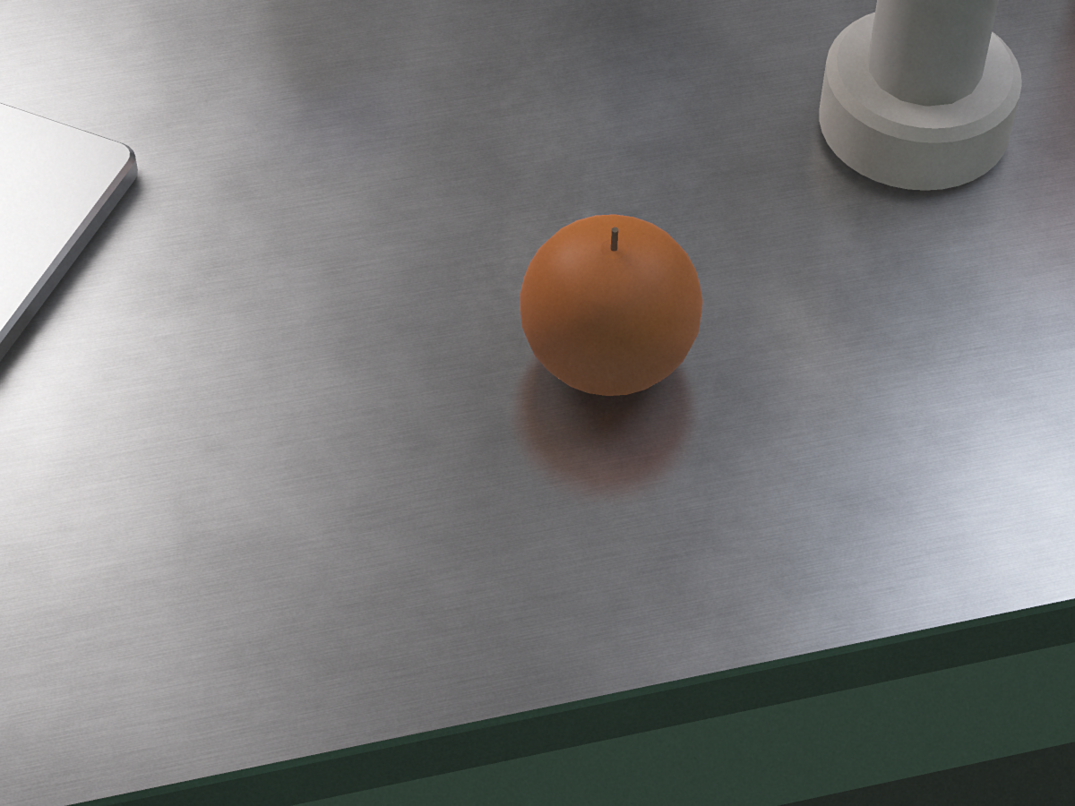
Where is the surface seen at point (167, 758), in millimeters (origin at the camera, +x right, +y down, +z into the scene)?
(-124, 119, 794)

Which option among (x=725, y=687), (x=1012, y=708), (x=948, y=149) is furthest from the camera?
(x=948, y=149)

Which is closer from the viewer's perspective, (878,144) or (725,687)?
(725,687)

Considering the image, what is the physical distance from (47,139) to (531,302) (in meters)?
0.227

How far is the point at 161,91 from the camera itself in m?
0.989

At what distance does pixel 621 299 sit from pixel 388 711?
168 millimetres

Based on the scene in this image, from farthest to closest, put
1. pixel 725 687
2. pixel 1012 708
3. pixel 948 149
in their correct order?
1. pixel 948 149
2. pixel 725 687
3. pixel 1012 708

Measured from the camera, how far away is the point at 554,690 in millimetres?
812

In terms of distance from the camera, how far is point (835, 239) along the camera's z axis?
94.2 centimetres

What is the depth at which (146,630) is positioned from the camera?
82.5cm

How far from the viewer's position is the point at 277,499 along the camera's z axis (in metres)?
0.860

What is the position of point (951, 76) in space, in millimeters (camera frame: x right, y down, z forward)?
(162, -127, 928)

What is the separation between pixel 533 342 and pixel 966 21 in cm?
20.9

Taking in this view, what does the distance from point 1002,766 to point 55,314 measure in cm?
56.1

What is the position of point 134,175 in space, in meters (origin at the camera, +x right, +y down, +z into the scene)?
(-0.162, -0.091, 0.954)

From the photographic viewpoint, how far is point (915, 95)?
93.6 cm

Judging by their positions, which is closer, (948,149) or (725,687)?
(725,687)

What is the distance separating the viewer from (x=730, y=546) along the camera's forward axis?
0.850 meters

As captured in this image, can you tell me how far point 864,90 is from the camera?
94.4 cm

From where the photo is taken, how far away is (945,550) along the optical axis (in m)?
0.850

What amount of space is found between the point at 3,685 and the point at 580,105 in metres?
0.345

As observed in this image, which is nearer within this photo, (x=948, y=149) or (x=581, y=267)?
(x=581, y=267)

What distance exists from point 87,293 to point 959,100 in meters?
0.351
